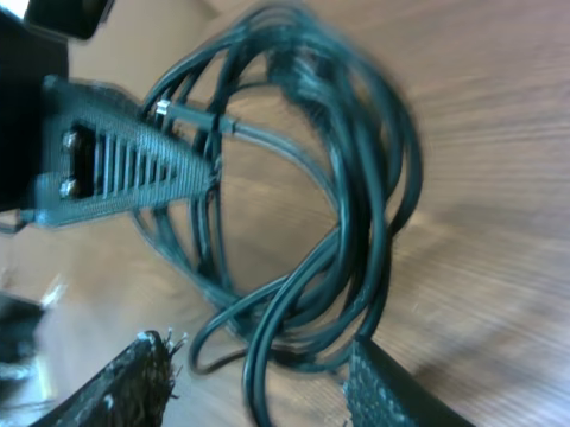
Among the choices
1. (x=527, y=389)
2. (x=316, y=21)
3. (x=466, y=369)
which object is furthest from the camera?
(x=316, y=21)

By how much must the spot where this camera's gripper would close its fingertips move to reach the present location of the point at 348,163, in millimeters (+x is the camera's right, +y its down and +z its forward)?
(25, -50, 24)

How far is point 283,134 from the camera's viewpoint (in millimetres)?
466

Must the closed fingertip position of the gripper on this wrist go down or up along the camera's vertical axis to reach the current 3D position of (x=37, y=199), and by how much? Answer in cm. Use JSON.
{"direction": "up", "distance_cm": 4.0}

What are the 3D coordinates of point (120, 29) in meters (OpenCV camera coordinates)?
(-0.352, -0.396, 0.801)

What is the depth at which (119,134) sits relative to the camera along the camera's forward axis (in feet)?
0.54

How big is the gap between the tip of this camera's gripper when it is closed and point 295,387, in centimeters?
22.9

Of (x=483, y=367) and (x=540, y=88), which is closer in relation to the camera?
(x=483, y=367)

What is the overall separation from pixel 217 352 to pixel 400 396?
34.0 cm

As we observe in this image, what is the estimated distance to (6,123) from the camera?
14.9 centimetres

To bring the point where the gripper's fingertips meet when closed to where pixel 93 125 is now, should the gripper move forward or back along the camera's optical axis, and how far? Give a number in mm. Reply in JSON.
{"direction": "forward", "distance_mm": 68}

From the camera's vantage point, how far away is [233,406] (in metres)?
0.33

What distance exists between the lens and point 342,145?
0.12 meters

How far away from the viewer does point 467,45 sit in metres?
0.33

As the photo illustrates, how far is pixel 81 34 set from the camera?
0.585 feet

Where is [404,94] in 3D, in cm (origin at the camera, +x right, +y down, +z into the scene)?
(10.9, -10.9, 35.8)

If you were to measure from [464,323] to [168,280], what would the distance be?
0.37 meters

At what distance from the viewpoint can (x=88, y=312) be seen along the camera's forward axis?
0.64 m

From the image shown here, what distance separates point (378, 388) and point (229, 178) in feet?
1.48

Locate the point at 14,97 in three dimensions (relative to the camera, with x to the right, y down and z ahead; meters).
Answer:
(-0.107, -0.046, 0.146)

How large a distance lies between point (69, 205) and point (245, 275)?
9.77 inches

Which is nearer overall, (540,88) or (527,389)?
(527,389)

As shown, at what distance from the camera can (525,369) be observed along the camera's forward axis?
8.26 inches

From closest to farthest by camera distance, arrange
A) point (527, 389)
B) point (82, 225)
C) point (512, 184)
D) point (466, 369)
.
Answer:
point (527, 389), point (466, 369), point (512, 184), point (82, 225)

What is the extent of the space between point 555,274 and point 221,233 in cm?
33.4

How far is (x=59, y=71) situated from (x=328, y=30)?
0.41 metres

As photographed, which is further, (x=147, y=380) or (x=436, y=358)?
(x=436, y=358)
